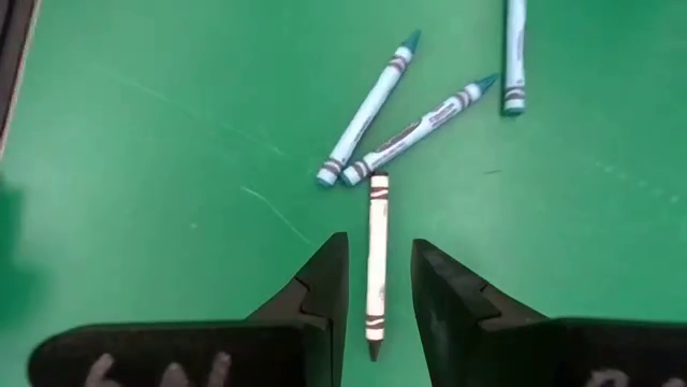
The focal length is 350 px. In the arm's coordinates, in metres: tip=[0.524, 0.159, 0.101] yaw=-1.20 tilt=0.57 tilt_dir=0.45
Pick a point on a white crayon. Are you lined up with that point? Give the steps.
White crayon: pixel (376, 253)
Where the gripper would land: (374, 258)
Gap right in the image ≈ 0.001 m
Gap up in the image ≈ 0.003 m
Image right, in the arm's axes = (cos(yaw), sin(yaw)) = (cos(-1.20), sin(-1.20)) = (0.362, -0.932)
Image up, in the arm's axes = (-sin(yaw), cos(yaw)) = (0.932, 0.362)
Move = gap right × image right + gap up × image up = 0.001 × (0.362, -0.932) + 0.003 × (0.932, 0.362) = (0.003, 0.000) m
New position = tip + move = (0.524, 0.159) + (0.003, 0.000) = (0.527, 0.159) m
Length of the move = √(0.003² + 0.000²) = 0.003 m
Lined up (within 0.02 m)? 0.003 < 0.02, so yes
